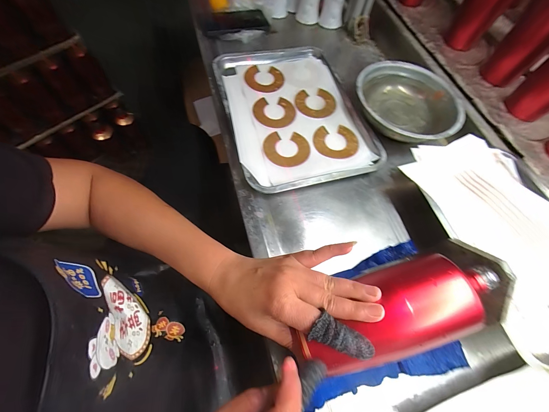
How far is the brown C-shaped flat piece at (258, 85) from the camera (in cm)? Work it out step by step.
Edge pixels: (244, 77), (284, 81)
Physical span: about 8.9 cm
Span in the image = sqrt((284 - 244)^2 + (81 - 77)^2) = 40 px
Focal length: about 240 px
Depth = focal length * physical span / span in the image = 240 * 8.9 / 40 = 53.4 cm
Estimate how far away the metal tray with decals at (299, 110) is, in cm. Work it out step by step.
Edge pixels: (277, 49), (316, 184)
Physical span: about 27.2 cm
Span in the image = sqrt((316 - 277)^2 + (184 - 49)^2) = 141 px
Depth = focal length * physical span / span in the image = 240 * 27.2 / 141 = 46.3 cm
